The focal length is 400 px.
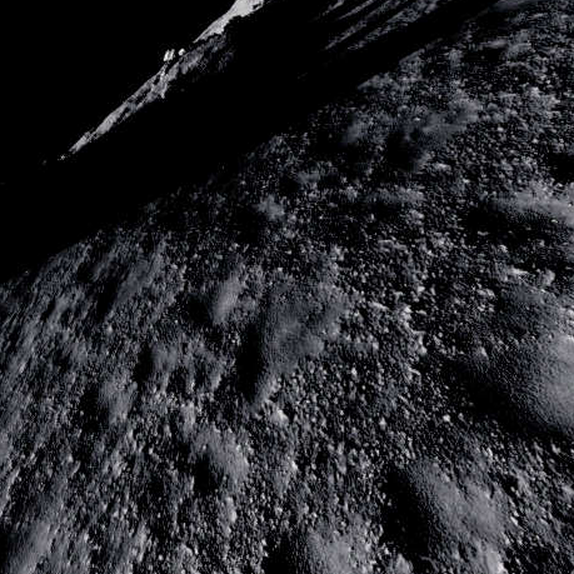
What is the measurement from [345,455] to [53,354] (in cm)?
616

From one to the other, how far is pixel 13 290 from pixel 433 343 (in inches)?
417

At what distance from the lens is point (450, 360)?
12.3 feet

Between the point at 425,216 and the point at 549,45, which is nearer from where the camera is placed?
the point at 425,216

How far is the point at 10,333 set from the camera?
8631mm

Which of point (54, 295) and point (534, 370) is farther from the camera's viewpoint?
point (54, 295)

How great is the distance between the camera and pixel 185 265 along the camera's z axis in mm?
7135

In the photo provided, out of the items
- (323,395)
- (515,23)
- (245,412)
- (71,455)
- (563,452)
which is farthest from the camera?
(515,23)

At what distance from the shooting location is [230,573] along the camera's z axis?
3.20 meters

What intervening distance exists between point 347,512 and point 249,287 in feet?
11.3

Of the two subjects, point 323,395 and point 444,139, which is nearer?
point 323,395

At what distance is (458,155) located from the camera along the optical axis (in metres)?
5.91

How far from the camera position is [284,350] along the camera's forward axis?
4695mm

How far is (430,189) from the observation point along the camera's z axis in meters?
5.64

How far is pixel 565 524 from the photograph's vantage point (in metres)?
2.60

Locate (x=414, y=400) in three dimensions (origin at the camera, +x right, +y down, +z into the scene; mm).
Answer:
(1112, 1016, 3609)

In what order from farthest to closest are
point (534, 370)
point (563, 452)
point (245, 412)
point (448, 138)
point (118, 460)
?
1. point (448, 138)
2. point (118, 460)
3. point (245, 412)
4. point (534, 370)
5. point (563, 452)

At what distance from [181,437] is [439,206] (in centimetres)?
424

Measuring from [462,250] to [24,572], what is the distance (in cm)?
617

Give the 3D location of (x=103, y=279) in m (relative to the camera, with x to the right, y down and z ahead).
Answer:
(-3.93, -0.15, 8.20)

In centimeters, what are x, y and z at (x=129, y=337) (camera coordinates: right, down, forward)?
(-264, 84, 641)

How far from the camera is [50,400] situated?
622 cm

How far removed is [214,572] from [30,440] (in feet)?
13.7
